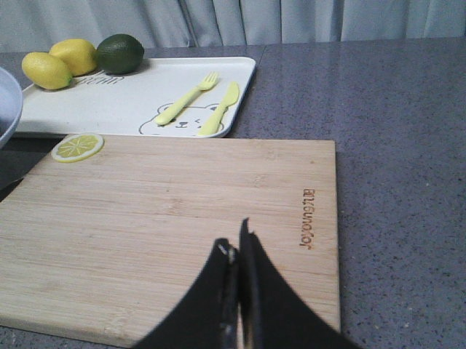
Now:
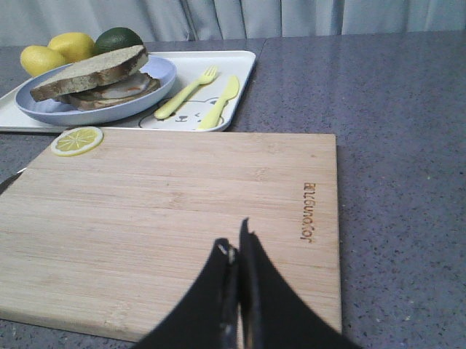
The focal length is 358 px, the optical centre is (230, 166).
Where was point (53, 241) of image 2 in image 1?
[53, 247]
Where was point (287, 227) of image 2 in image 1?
[286, 233]
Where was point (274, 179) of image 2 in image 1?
[274, 186]
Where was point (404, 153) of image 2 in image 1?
[403, 159]
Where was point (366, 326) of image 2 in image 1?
[365, 333]
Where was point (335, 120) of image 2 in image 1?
[334, 126]
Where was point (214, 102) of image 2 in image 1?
[214, 108]
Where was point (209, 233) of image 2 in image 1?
[209, 239]
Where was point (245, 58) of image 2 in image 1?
[245, 64]
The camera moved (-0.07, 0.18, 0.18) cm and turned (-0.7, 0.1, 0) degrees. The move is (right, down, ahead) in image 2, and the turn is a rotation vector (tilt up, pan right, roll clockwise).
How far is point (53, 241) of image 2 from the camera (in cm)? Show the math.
In image 1: (53, 247)
Lens distortion: small
With the camera's turn undone = (53, 247) rotated by (0.7, -0.1, 0) degrees = (53, 242)
Shift in y = 242 - 241 = 1 px, too small to triangulate
Estimated depth ≈ 30.2 cm
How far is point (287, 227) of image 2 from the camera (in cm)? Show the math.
In image 1: (286, 233)
Lens distortion: small
With the camera's turn undone = (286, 233) rotated by (0.7, -0.1, 0) degrees = (285, 228)
Shift in x = 285 - 287 = -2 px, too small to triangulate
Estimated depth ≈ 28.7 cm
